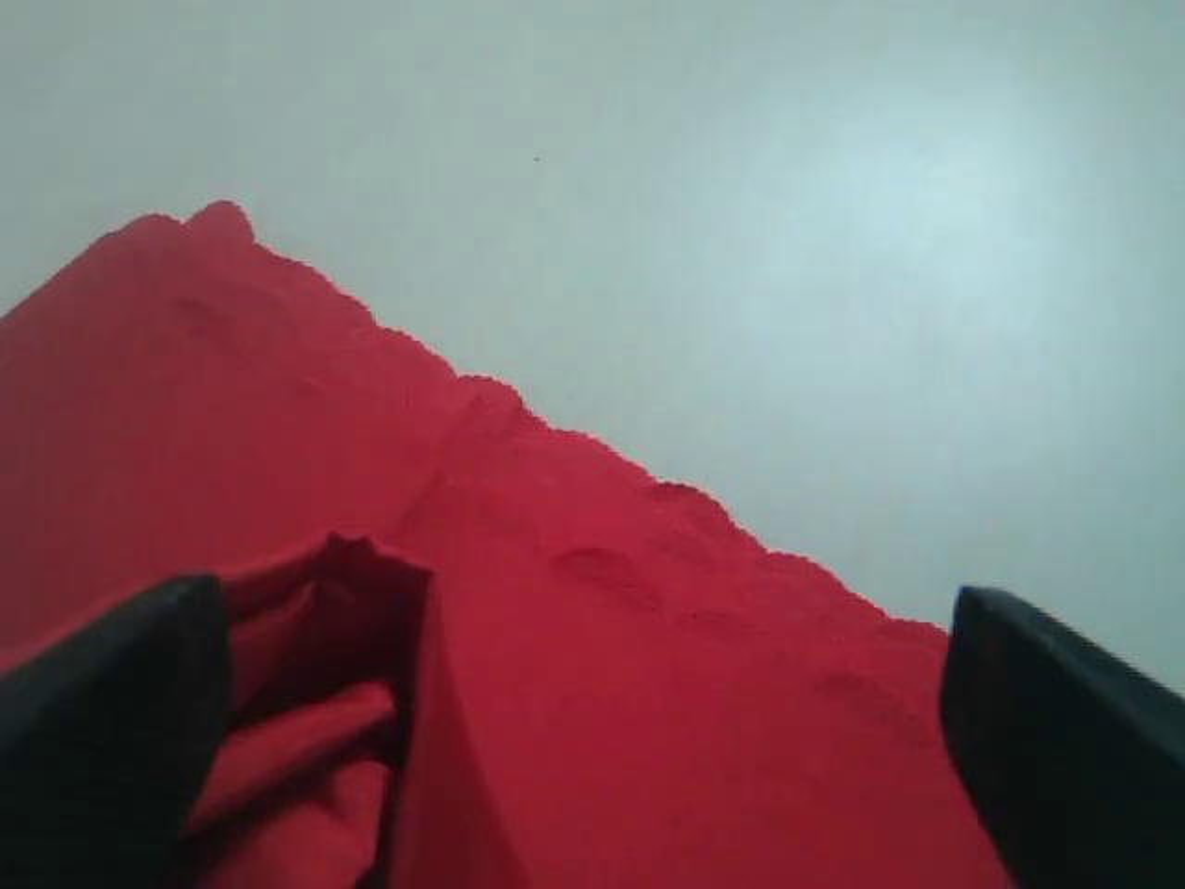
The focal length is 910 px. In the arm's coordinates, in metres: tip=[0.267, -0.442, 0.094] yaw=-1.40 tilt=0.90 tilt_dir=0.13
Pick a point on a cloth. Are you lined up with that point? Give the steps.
Cloth: pixel (611, 632)
Where the gripper would land if lowered vertically: (573, 784)
Offset right in the picture ≈ 0.009 m
Offset up in the picture ≈ 0.037 m
Picture right, in the arm's axes = (cos(yaw), sin(yaw)) = (cos(-1.40), sin(-1.40)) = (0.170, -0.985)
Picture up, in the arm's axes = (-sin(yaw), cos(yaw)) = (0.985, 0.170)
Move = offset right * picture right + offset up * picture up = 0.009 * (0.170, -0.985) + 0.037 * (0.985, 0.170) = (0.038, -0.003) m
New position = tip + move = (0.267, -0.442) + (0.038, -0.003) = (0.305, -0.445) m
Length of the move = sqrt(0.038^2 + (-0.003)^2) = 0.038 m
Lined up (within 0.02 m)? 0.038 >= 0.02, so no
